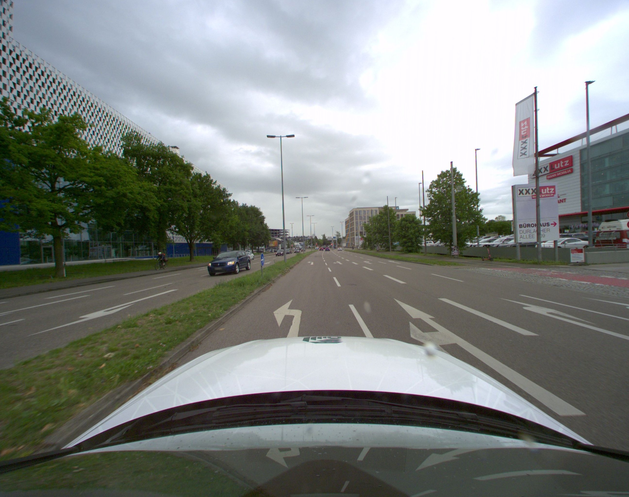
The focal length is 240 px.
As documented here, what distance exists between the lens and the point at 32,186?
15018 mm

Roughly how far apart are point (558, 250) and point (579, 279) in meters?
14.6

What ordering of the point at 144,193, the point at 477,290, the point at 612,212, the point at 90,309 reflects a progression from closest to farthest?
the point at 90,309, the point at 477,290, the point at 144,193, the point at 612,212

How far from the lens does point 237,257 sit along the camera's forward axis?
1590cm

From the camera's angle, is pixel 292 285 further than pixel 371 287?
Yes

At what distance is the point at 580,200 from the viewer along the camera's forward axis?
65.8 meters

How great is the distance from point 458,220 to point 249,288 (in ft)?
93.9

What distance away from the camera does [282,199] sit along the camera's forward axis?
878 inches

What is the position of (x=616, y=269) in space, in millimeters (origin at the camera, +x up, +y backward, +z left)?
(-1090, -11579, -14635)

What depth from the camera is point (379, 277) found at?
1166 cm

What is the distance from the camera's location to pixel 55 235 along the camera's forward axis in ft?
56.0

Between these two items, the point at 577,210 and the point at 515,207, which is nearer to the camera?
the point at 515,207

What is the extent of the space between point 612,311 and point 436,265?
43.6ft

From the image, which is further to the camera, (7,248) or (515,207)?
(7,248)

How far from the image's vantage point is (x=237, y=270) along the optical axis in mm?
15330

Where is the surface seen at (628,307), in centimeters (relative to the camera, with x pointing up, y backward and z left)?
(-149, -587, -771)

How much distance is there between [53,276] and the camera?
59.2 feet

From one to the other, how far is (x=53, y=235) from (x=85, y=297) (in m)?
14.7

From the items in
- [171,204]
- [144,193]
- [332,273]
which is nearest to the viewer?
[332,273]

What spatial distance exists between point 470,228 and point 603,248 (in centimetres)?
916

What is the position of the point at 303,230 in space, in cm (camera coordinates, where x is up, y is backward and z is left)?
(342, -4992, 327)

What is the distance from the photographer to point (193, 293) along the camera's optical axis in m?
8.16

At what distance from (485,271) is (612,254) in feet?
25.5
